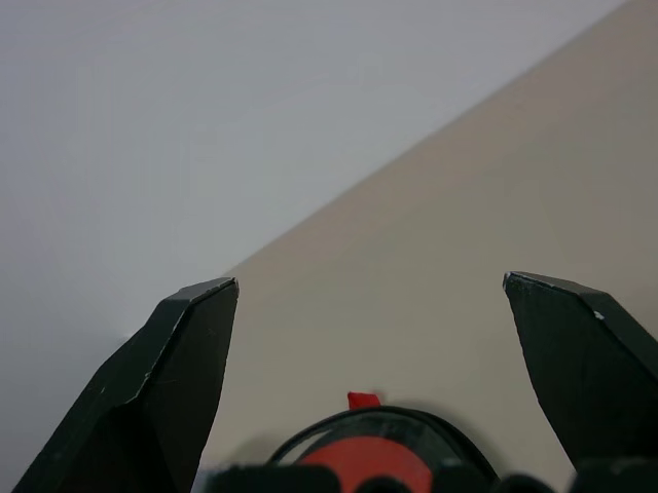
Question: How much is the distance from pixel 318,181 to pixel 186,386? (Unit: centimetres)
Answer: That's roughly 57.6 cm.

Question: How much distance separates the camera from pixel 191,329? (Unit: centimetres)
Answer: Looks like 7.2 cm.

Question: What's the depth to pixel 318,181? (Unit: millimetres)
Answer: It's 631 mm away.

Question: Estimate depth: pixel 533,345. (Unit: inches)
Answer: Its depth is about 3.6 in.

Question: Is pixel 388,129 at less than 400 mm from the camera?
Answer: No.

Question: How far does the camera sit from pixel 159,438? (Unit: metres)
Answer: 0.061 m from the camera.

